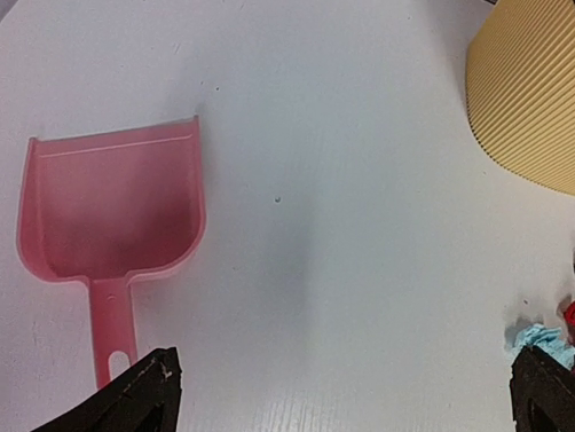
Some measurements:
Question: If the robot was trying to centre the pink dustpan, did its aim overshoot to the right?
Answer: Yes.

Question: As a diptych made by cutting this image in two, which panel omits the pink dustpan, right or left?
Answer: Right.

